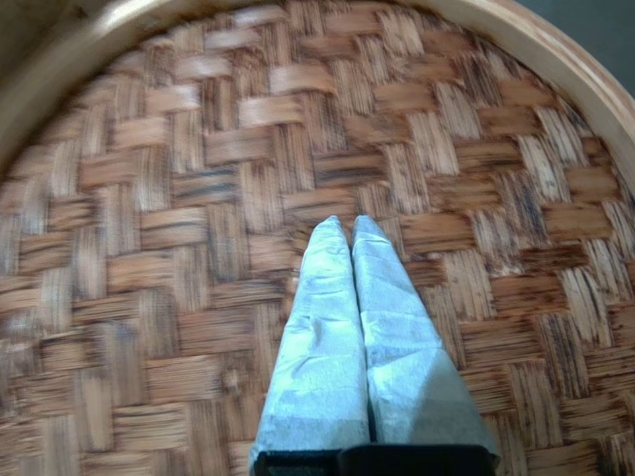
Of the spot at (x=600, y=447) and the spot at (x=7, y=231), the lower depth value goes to the spot at (x=600, y=447).
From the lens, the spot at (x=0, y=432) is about 14 cm away.
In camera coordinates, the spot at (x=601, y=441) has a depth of 12 cm.
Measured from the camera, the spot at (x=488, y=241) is 14 cm away.
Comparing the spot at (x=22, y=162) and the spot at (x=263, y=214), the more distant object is the spot at (x=22, y=162).
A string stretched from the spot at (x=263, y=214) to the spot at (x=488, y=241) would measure 8 cm.
